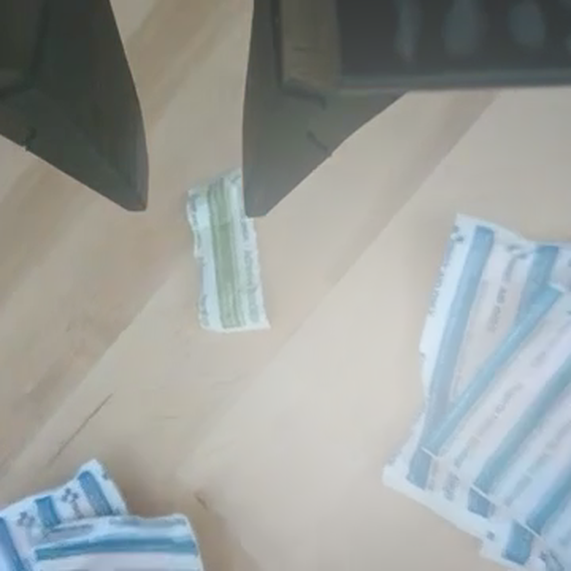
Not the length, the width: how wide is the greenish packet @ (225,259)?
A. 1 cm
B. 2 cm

B

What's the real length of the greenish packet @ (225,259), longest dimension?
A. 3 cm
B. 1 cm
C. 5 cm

C

